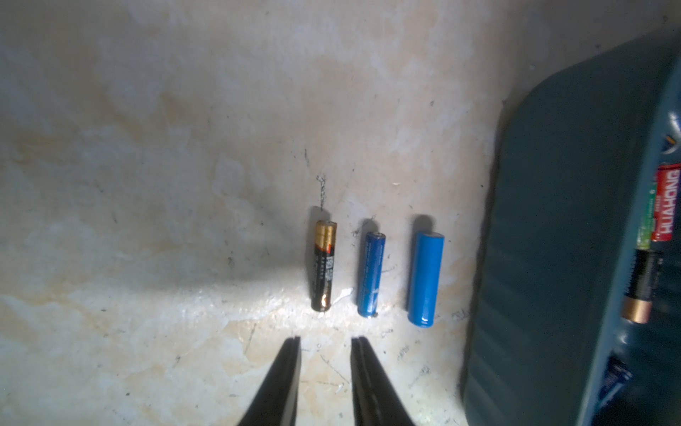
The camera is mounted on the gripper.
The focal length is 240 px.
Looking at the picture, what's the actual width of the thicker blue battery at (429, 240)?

About 0.013 m.

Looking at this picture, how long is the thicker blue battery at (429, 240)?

About 0.049 m.

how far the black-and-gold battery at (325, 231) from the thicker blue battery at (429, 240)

About 0.055 m.

